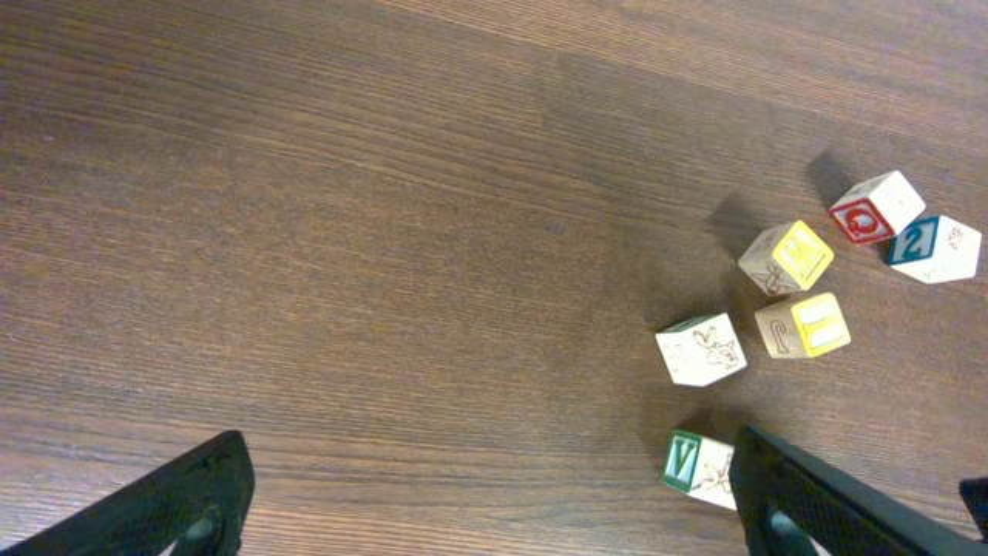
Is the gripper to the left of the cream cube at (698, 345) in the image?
Yes.
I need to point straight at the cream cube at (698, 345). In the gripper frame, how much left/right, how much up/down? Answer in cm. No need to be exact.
right: 11, down: 7
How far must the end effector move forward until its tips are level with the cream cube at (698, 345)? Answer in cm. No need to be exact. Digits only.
15
